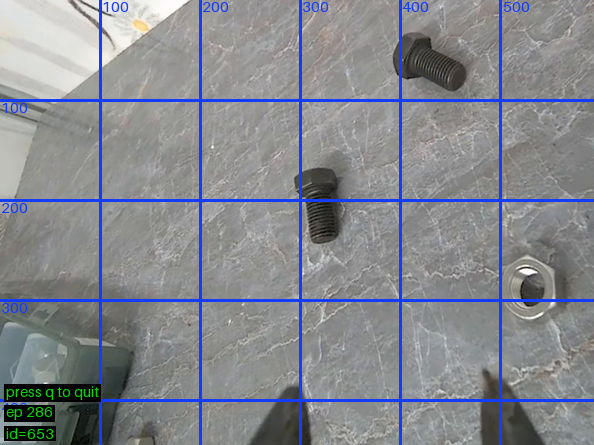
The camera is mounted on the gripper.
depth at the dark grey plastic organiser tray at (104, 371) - 42.9 cm
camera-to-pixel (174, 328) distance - 41.0 cm
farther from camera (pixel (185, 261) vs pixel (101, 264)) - pixel (101, 264)
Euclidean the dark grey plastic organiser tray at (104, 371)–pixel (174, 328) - 6.4 cm
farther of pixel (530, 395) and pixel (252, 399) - pixel (252, 399)
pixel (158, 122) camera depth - 52.6 cm
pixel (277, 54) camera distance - 39.4 cm
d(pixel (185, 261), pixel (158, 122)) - 17.2 cm
